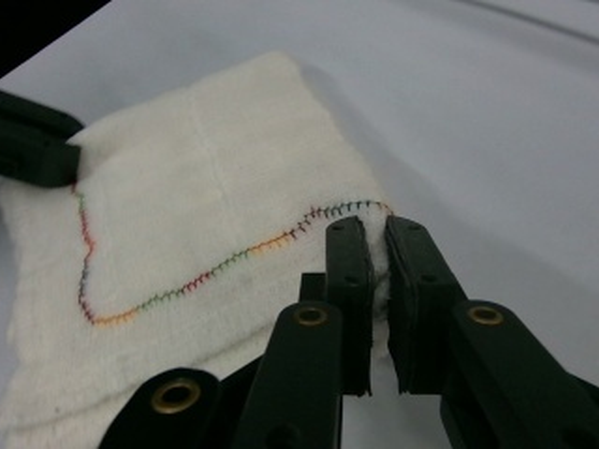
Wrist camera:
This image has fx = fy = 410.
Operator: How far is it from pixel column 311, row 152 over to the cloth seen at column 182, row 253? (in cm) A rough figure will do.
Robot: Straight line: 6 centimetres.
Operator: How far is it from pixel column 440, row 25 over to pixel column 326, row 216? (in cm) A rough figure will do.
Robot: Straight line: 11 centimetres.
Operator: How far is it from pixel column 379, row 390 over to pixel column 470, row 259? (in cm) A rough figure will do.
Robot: Straight line: 5 centimetres.
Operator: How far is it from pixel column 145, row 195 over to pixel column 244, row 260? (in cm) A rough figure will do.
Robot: Straight line: 6 centimetres.
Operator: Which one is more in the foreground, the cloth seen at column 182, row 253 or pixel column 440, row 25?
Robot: That's the cloth seen at column 182, row 253.
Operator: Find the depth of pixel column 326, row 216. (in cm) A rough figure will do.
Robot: It's 12 centimetres away.
